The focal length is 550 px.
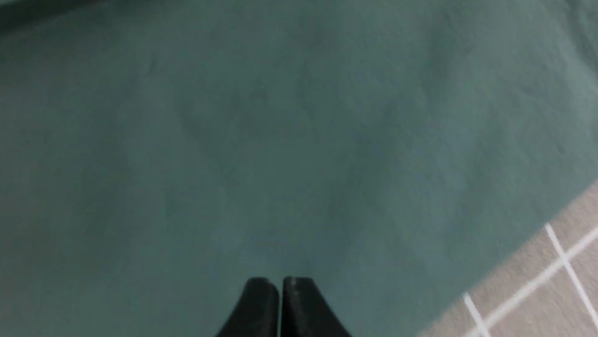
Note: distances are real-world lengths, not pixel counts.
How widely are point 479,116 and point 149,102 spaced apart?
124 millimetres

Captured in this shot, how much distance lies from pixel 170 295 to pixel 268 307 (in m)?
0.080

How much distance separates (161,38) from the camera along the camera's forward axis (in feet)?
0.599

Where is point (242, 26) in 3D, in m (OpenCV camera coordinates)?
(-0.020, -0.049, 0.193)

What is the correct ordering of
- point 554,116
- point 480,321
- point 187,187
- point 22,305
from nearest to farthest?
1. point 22,305
2. point 187,187
3. point 480,321
4. point 554,116

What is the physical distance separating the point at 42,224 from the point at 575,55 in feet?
0.710

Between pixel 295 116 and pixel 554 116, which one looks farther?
pixel 554 116

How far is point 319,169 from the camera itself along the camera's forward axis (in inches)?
7.65

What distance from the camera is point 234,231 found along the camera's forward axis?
0.180m

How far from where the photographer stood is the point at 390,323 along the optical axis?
19.4 cm

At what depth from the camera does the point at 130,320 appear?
165 millimetres

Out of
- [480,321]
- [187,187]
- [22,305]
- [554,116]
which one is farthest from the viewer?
[554,116]

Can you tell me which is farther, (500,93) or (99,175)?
(500,93)

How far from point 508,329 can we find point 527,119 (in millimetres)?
81

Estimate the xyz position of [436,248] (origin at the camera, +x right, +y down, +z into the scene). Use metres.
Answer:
(0.050, 0.029, 0.203)

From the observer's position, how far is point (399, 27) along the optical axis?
8.47 inches

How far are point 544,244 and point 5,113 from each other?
0.198m

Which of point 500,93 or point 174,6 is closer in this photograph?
point 174,6

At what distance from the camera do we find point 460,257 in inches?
8.09

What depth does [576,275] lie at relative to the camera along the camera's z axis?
22.6cm

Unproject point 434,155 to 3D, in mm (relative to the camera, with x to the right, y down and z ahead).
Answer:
(50, -5, 209)

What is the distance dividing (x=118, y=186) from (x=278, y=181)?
5.3 cm

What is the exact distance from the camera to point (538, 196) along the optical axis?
221mm
